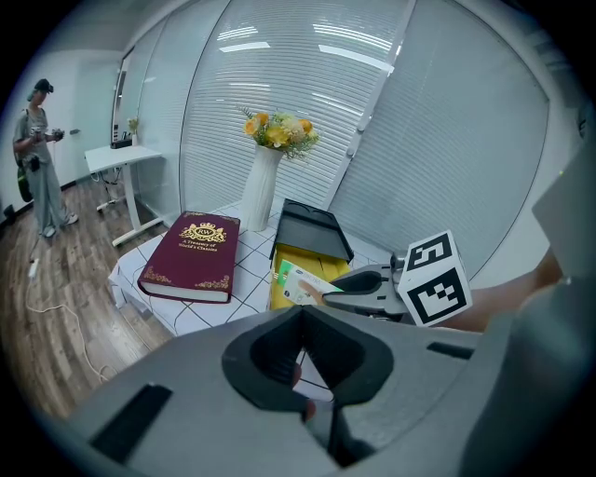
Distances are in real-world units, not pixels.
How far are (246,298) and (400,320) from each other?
248mm

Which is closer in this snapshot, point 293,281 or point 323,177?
point 293,281

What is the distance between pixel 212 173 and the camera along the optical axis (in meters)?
0.770

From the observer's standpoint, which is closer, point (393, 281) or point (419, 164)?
point (393, 281)

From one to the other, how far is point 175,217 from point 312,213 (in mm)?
1346

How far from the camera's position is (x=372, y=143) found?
1.576 ft

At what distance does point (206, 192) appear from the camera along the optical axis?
852mm

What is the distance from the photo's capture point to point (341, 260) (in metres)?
0.384

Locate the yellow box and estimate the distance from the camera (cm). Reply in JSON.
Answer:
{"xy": [307, 260], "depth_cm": 38.4}

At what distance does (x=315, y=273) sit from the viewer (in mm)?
356

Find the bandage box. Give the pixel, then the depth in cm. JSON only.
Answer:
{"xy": [304, 282], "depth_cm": 23.3}

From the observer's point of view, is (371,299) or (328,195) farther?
(328,195)

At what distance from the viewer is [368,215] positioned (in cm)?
61.9

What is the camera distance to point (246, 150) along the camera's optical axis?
64.5 centimetres

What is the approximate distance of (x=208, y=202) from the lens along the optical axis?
2.909 ft

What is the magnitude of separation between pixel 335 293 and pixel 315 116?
66.9 cm

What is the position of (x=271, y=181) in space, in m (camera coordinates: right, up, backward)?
(-0.075, 0.151, -0.354)

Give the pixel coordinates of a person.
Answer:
(36, 154)

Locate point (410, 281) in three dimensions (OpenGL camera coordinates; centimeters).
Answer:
(10.7, -4.2, -11.2)

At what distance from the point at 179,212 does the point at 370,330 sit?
4.860ft
